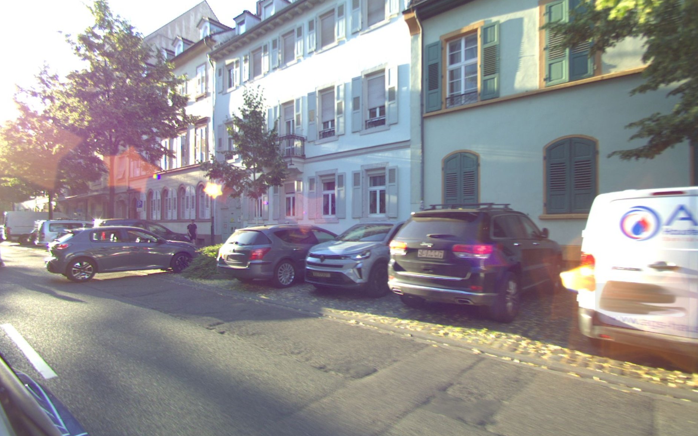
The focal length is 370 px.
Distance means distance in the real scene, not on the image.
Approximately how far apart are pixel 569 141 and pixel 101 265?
43.4 feet

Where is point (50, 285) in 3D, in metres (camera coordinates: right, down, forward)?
(-7.20, 1.58, 8.90)

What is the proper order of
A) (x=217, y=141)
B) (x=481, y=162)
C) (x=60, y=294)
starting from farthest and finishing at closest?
(x=217, y=141)
(x=481, y=162)
(x=60, y=294)

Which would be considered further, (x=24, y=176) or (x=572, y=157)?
(x=24, y=176)

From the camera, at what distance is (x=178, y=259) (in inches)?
448

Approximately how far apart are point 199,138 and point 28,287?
55.6ft

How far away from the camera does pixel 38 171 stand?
29.3m

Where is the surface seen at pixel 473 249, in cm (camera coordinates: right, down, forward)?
(175, 43, 524)

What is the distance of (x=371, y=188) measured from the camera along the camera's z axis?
596 inches

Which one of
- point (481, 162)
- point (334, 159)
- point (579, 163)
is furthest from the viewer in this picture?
point (334, 159)

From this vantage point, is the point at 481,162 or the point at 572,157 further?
the point at 481,162

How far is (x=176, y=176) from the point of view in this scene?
26.0m

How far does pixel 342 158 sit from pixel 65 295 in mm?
10746

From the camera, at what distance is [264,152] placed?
11488mm

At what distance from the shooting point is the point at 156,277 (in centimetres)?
1056

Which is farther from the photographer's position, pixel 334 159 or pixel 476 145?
pixel 334 159

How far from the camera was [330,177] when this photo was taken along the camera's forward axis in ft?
54.3

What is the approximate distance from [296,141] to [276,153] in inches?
205

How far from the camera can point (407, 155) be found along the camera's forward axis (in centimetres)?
1378

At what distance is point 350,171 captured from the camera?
51.1 ft

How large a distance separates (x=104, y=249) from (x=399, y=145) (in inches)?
393

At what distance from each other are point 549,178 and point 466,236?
689 centimetres

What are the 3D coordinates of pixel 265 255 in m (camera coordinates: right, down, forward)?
(-1.87, 0.82, 8.35)
